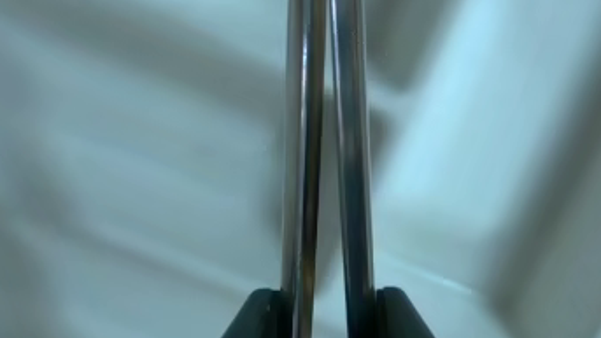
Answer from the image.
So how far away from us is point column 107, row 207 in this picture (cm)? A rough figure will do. 26
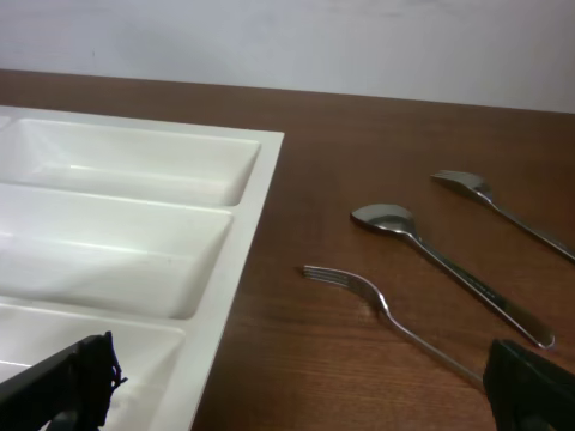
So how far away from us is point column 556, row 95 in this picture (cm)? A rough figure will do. 55
